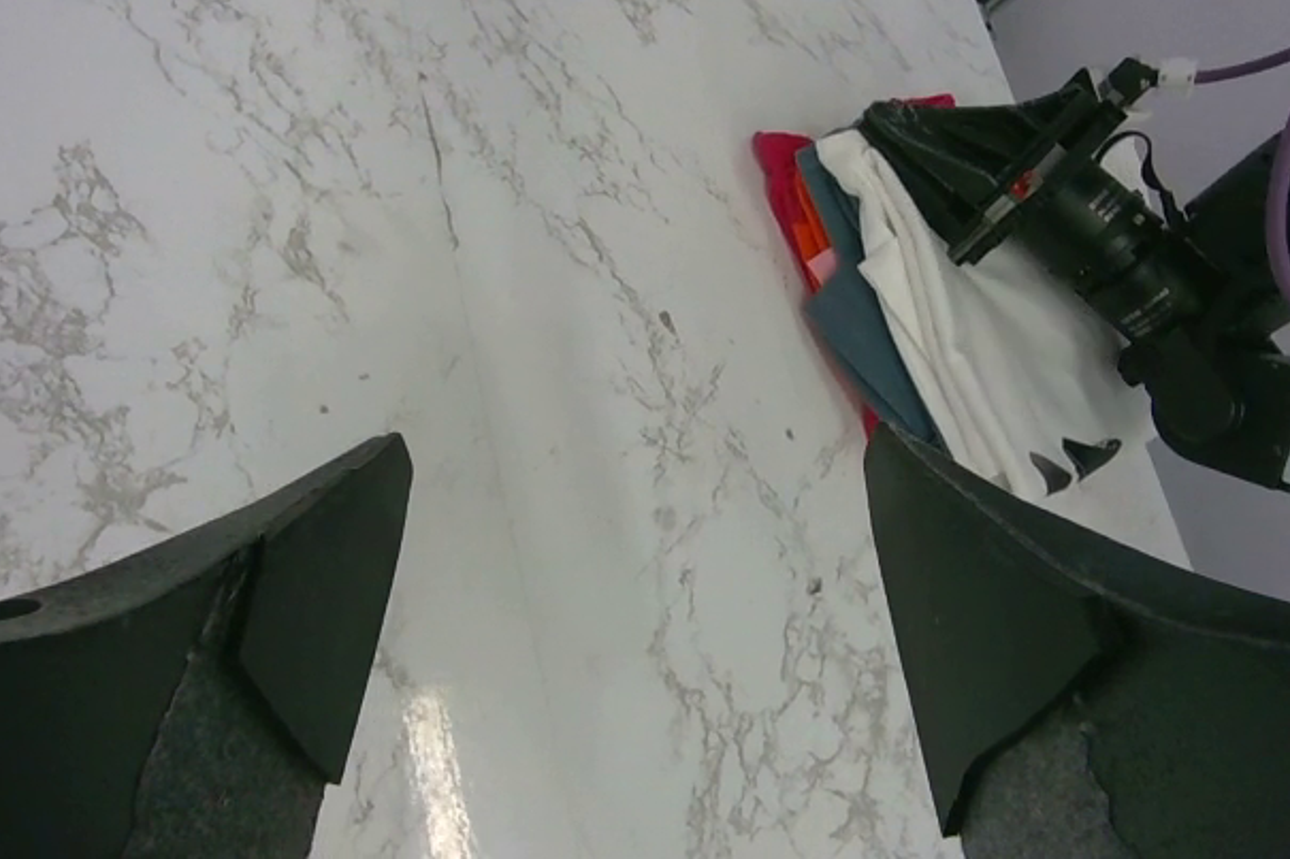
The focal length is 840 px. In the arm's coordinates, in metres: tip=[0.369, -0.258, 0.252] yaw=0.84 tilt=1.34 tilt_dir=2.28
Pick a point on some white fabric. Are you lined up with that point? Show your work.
White fabric: pixel (1007, 357)
Going straight down, the gripper lands at: (368, 608)
Error right in the image ≈ 0.297 m
Error up in the image ≈ 0.136 m
Image right, in the arm's axes = (cos(yaw), sin(yaw)) = (cos(0.84), sin(0.84)) = (0.667, 0.745)
Image up, in the arm's axes = (-sin(yaw), cos(yaw)) = (-0.745, 0.667)
Move = error right × image right + error up × image up = 0.297 × (0.667, 0.745) + 0.136 × (-0.745, 0.667) = (0.097, 0.312) m
Goal = tip + move = (0.369, -0.258) + (0.097, 0.312) = (0.466, 0.054) m
Length of the move = √(0.097² + 0.312²) = 0.327 m
Lined up (within 0.02 m)? 0.327 ≥ 0.02, so no
